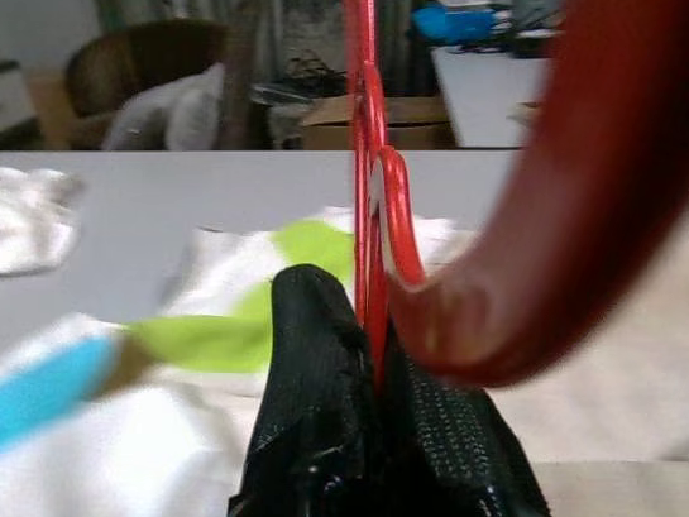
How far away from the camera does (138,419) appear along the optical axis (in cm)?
16.2

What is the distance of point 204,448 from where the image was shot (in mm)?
154

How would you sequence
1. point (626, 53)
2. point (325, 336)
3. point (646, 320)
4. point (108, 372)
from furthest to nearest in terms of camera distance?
point (646, 320), point (108, 372), point (325, 336), point (626, 53)

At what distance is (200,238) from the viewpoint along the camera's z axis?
397 millimetres

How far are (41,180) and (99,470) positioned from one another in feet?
1.816

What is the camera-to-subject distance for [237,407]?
0.631 ft

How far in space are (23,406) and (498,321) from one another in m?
0.167

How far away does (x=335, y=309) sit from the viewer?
3.00 inches

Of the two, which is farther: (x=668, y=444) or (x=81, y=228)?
(x=81, y=228)

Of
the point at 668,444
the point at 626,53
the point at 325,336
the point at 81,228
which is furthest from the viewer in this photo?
the point at 81,228

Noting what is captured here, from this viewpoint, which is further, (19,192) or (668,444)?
(19,192)

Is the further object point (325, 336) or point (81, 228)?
point (81, 228)

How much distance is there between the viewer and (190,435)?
157 millimetres

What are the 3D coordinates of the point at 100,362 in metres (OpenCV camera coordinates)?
(-0.093, 0.039, 0.191)

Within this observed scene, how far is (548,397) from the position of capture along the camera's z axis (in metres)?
0.261

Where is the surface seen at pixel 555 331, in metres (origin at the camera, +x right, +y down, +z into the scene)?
(0.023, 0.008, 0.056)

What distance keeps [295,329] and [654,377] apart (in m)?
0.265

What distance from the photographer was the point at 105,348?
19.7cm

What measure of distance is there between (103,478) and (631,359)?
26.4cm

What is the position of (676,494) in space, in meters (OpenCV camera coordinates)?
(0.113, 0.080, 0.178)

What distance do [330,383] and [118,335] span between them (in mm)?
169

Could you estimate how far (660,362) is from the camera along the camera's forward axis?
28.2 cm
